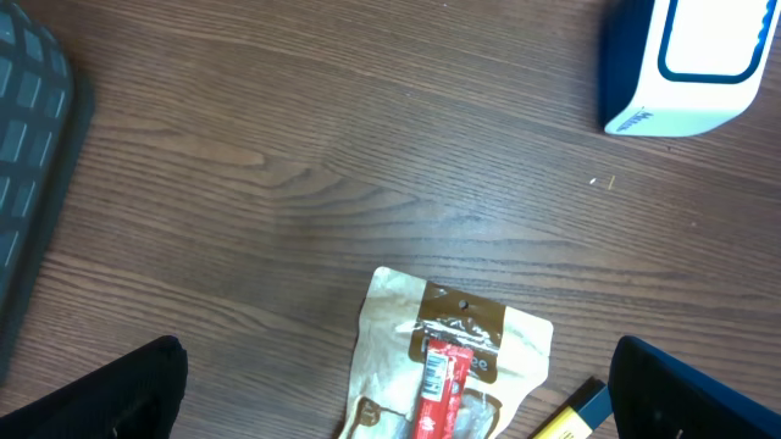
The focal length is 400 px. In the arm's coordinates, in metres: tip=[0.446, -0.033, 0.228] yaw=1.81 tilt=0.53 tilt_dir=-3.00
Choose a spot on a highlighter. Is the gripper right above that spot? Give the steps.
Highlighter: pixel (581, 416)
Going straight down, the gripper lands at: (375, 281)
Error right in the image ~ 0.165 m
Error up in the image ~ -0.105 m
Image right, in the arm's axes = (cos(yaw), sin(yaw)) = (cos(1.81), sin(1.81)) = (-0.237, 0.972)
Image up, in the arm's axes = (-sin(yaw), cos(yaw)) = (-0.972, -0.237)
Move = error right * image right + error up * image up = 0.165 * (-0.237, 0.972) + (-0.105) * (-0.972, -0.237) = (0.063, 0.185) m
New position = tip + move = (0.446, -0.033) + (0.063, 0.185) = (0.509, 0.152) m
Distance to move = sqrt(0.063**2 + 0.185**2) = 0.195 m
Lined up (within 0.02 m)? 0.195 >= 0.02, so no
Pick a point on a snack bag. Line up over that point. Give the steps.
Snack bag: pixel (416, 311)
Going straight down, the gripper lands at: (375, 281)
Error right in the image ~ 0.034 m
Error up in the image ~ -0.023 m
Image right, in the arm's axes = (cos(yaw), sin(yaw)) = (cos(1.81), sin(1.81)) = (-0.237, 0.972)
Image up, in the arm's axes = (-sin(yaw), cos(yaw)) = (-0.972, -0.237)
Move = error right * image right + error up * image up = 0.034 * (-0.237, 0.972) + (-0.023) * (-0.972, -0.237) = (0.014, 0.038) m
New position = tip + move = (0.446, -0.033) + (0.014, 0.038) = (0.460, 0.005) m
Distance to move = sqrt(0.014**2 + 0.038**2) = 0.040 m
Lined up before the move (within 0.02 m)? 0.040 >= 0.02, so no
